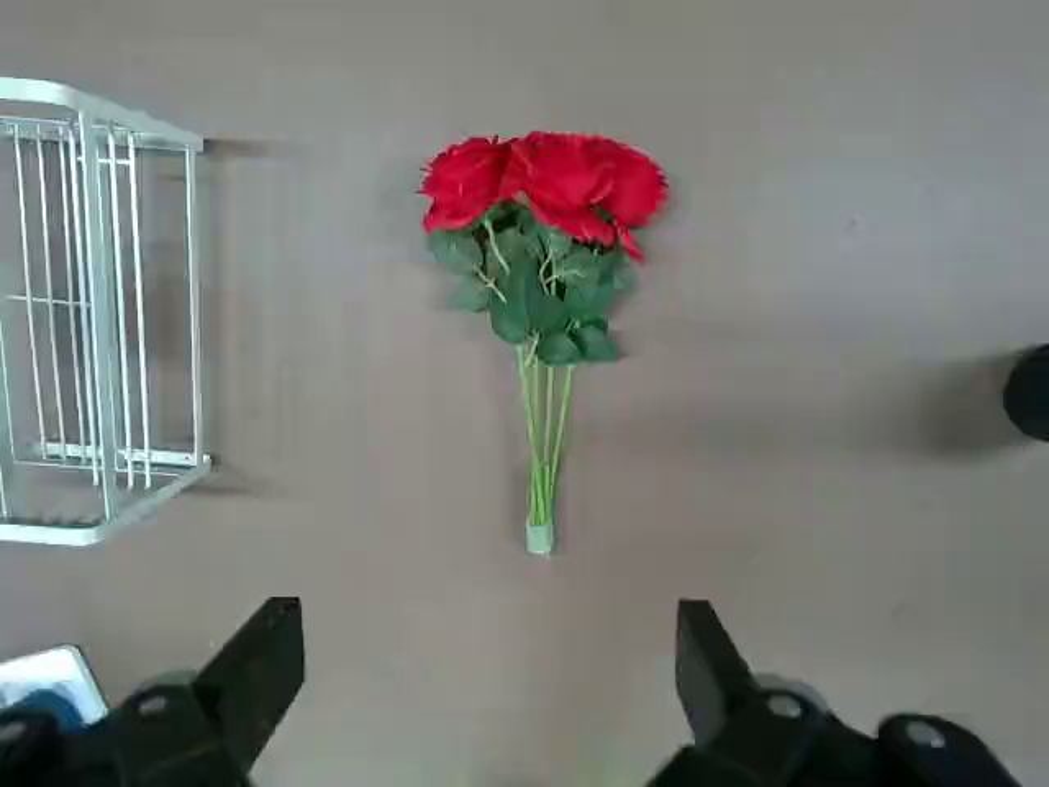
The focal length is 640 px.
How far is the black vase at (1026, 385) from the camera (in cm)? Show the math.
Actual size ≈ 7.7 cm
Opposite edges: (1026, 353), (1026, 433)
Size in pixels = 433 - 353 = 80 px
Distance = focal length · actual size / size in pixels = 640 · 7.7 / 80 = 61.6 cm
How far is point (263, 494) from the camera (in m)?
0.640
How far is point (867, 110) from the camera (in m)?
0.558
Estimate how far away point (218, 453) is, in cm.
63.2
